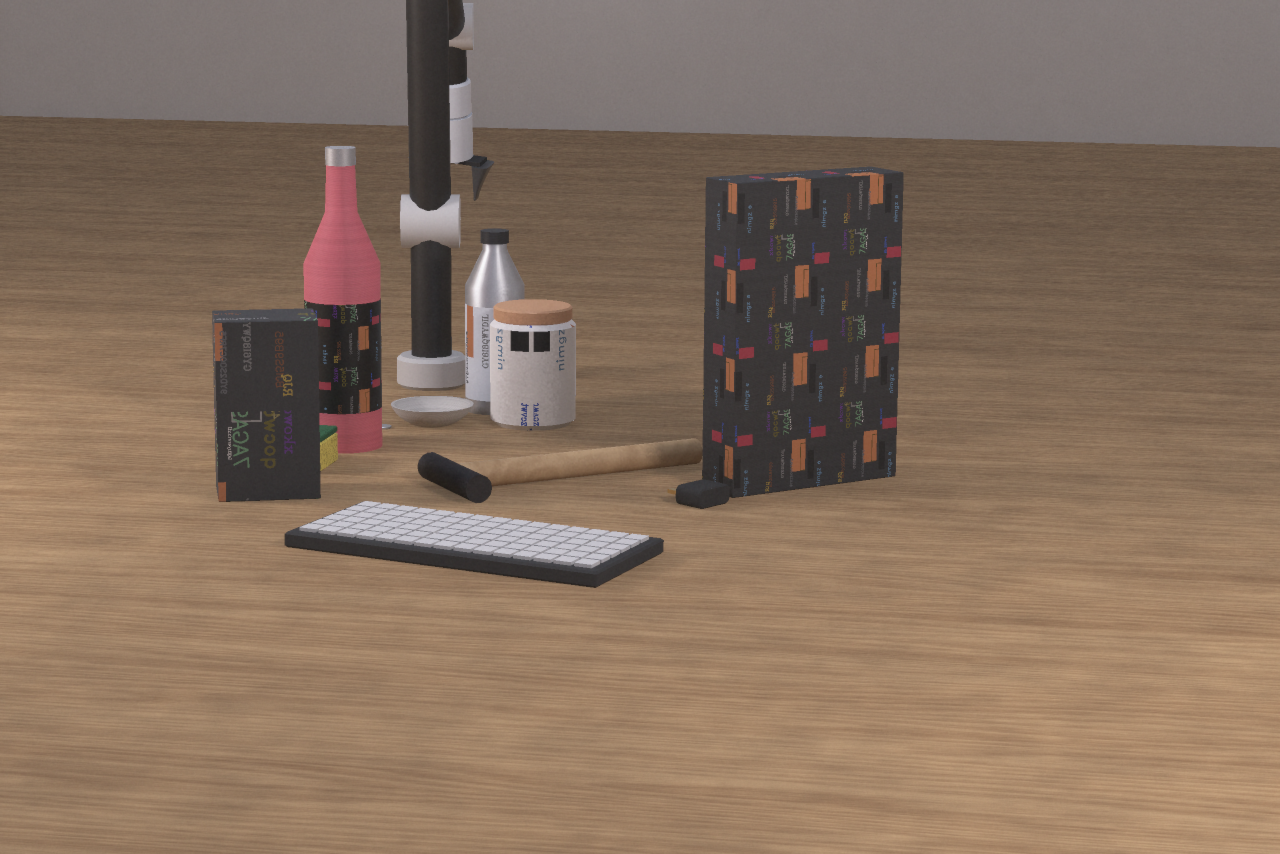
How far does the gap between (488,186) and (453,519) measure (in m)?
2.525

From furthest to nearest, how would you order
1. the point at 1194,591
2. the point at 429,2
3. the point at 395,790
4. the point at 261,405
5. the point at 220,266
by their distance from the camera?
the point at 220,266, the point at 429,2, the point at 261,405, the point at 1194,591, the point at 395,790

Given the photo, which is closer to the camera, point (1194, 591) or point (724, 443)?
point (1194, 591)

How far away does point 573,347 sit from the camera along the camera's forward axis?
115.92 inches

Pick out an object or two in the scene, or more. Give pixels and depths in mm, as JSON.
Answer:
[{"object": "jar", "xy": [532, 365], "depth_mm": 2917}, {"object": "box", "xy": [801, 328], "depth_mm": 2651}]

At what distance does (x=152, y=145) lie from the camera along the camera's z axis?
5.559m

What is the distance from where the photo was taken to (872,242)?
8.777 feet

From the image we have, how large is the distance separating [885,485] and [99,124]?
11.771 feet

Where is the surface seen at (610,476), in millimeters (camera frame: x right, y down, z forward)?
(-28, 48, 2731)

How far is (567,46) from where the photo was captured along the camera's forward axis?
19.286 feet

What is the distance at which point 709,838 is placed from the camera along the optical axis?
1749mm

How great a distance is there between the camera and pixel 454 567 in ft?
7.809

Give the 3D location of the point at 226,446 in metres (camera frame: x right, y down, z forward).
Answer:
(-0.380, 0.018, 2.604)

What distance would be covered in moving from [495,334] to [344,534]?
1.780ft

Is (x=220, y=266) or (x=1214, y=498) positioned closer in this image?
(x=1214, y=498)

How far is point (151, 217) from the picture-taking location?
4528mm

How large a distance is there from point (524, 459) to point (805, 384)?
27.6 cm

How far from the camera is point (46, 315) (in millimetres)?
3609
